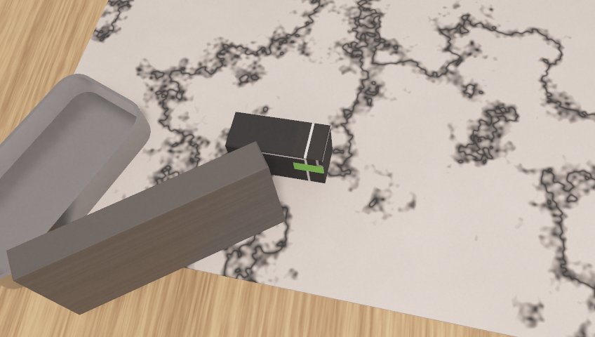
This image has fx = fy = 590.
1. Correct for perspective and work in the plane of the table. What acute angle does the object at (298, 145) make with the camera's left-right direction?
Approximately 13 deg.
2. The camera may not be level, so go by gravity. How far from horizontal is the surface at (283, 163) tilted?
Approximately 90 deg.
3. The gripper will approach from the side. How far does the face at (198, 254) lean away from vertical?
Approximately 0 deg.
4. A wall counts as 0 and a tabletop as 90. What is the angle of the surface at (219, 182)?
Approximately 89 deg.
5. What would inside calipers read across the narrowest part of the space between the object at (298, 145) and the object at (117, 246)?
Approximately 1.6cm.
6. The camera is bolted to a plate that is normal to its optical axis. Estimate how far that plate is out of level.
Approximately 27 deg.
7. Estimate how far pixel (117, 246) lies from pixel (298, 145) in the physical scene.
Approximately 11.7cm.
